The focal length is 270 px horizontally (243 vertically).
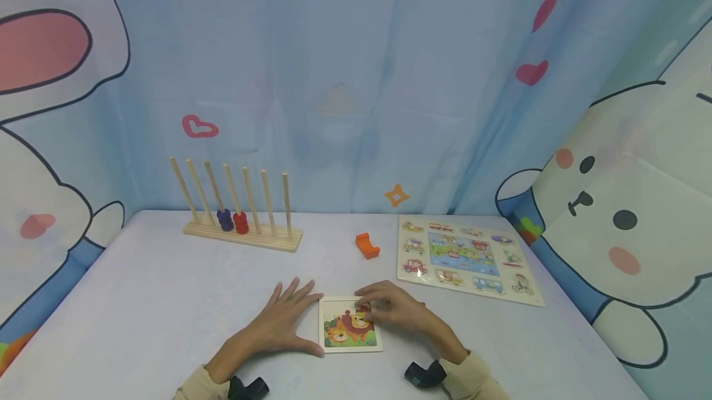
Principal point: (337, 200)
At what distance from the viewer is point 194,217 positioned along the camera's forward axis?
2.182 feet

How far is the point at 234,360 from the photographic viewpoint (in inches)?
15.47

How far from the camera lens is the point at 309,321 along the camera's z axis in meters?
0.500

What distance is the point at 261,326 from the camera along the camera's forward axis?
17.61 inches

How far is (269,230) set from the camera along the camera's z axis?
66.5 centimetres

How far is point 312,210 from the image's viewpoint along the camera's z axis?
741 millimetres

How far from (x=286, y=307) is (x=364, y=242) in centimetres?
24.2

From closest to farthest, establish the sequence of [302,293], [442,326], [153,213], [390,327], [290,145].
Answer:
[442,326] < [390,327] < [302,293] < [290,145] < [153,213]

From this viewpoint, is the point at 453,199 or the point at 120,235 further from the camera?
the point at 453,199

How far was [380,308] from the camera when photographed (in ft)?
1.744

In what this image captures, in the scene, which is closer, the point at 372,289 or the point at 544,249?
the point at 372,289

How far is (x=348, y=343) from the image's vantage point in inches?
18.69

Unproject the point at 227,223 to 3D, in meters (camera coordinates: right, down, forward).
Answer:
(-0.259, 0.060, 0.642)

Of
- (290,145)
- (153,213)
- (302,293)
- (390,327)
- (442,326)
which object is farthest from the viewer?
(153,213)

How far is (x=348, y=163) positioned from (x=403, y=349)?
42.9 cm

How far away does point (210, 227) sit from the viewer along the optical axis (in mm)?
661

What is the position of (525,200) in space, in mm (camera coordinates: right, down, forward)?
(516, -1, 751)

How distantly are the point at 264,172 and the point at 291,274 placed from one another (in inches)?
9.64

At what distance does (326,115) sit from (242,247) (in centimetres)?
37.3

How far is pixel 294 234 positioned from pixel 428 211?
1.249ft

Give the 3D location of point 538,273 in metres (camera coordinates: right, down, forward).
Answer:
(0.456, 0.186, 0.618)

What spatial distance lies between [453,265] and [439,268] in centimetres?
3.7
